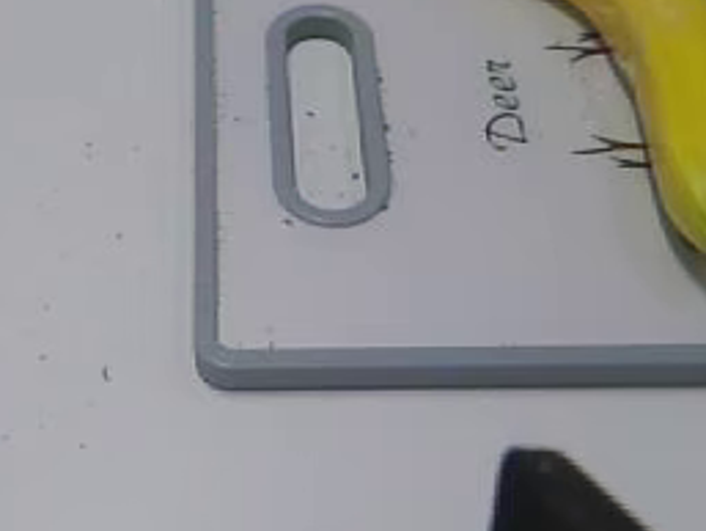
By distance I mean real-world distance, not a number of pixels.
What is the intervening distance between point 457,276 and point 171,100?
5.04 inches

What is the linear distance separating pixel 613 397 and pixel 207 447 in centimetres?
12.4

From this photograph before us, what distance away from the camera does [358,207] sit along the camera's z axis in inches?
17.95

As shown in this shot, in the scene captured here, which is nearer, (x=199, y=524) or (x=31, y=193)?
(x=199, y=524)

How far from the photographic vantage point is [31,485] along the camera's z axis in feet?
1.275

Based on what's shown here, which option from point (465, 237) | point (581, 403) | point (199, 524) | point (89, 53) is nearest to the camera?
point (199, 524)

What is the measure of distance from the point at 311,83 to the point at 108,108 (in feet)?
0.248

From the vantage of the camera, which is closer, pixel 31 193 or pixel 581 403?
pixel 581 403

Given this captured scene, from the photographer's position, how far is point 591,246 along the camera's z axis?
0.453 m

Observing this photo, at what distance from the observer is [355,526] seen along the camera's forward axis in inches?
15.31

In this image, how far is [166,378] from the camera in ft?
1.360

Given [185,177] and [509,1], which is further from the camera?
[509,1]

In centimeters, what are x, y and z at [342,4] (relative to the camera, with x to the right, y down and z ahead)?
(-0.4, -10.2, 52.4)

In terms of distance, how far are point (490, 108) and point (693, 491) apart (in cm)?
15.4

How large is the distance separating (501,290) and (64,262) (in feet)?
0.465

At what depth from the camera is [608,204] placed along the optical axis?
0.464m

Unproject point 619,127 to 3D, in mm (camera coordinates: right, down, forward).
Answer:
(93, -49, 488)

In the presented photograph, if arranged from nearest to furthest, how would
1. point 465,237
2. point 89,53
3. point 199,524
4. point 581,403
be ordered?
point 199,524, point 581,403, point 465,237, point 89,53

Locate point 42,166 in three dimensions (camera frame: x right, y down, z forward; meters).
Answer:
(-0.109, -0.035, 0.466)

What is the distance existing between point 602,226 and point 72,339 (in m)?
0.177

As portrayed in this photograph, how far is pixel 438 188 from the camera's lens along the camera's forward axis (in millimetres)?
465

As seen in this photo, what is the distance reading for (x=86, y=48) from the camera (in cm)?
50.7

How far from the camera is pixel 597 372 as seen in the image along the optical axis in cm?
42.4
